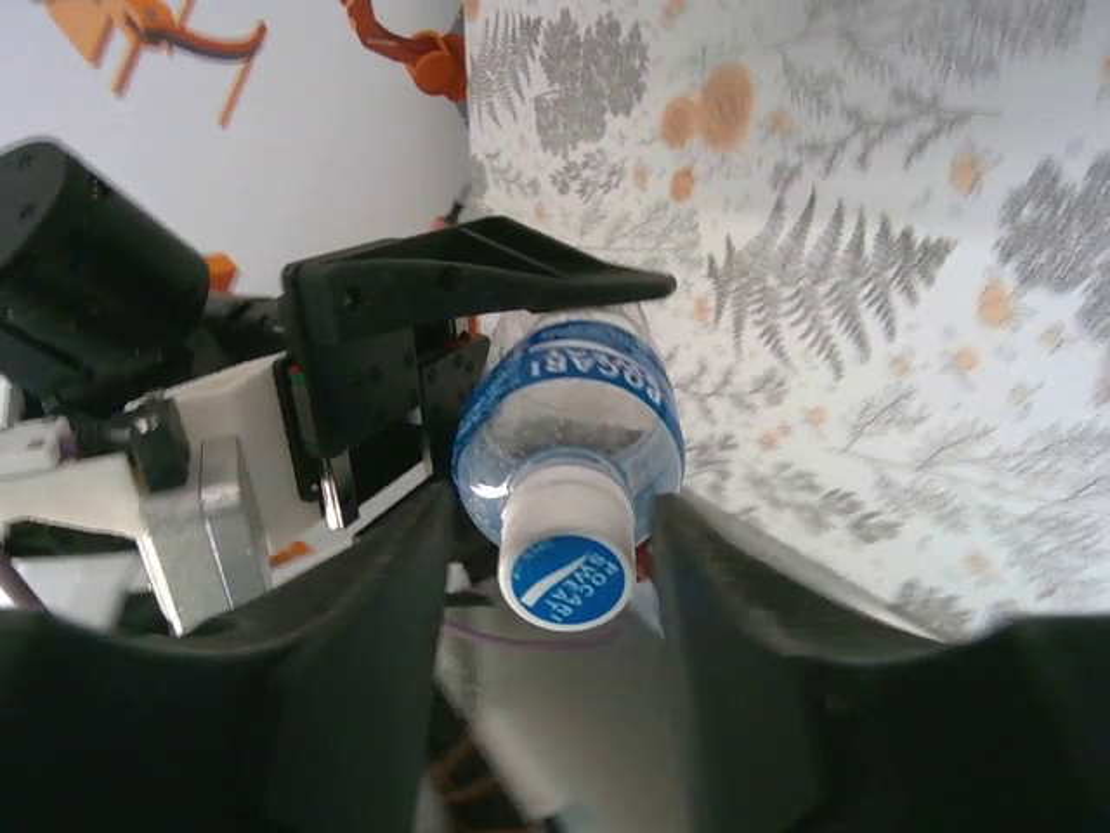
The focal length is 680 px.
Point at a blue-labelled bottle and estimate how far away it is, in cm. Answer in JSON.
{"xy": [568, 443], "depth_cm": 16.8}
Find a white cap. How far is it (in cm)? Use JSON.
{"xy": [568, 547], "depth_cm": 13.9}
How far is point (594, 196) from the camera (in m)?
0.528
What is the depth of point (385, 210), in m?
0.740
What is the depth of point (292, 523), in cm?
22.1
